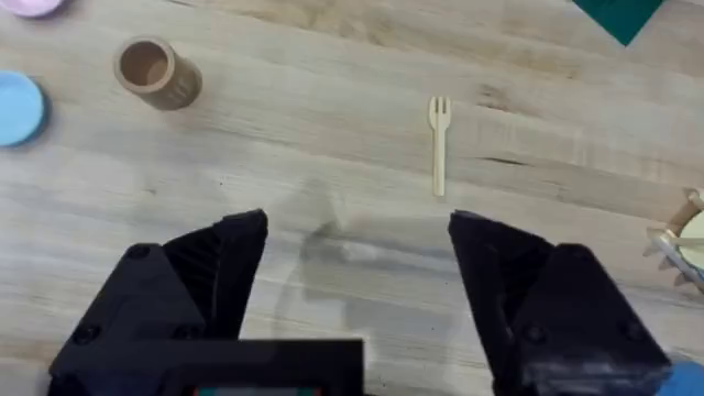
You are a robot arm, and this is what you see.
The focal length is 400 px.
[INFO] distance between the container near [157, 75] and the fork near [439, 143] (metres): 0.31
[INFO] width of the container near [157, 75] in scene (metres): 0.06
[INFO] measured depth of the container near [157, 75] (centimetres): 42
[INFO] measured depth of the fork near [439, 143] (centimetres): 45
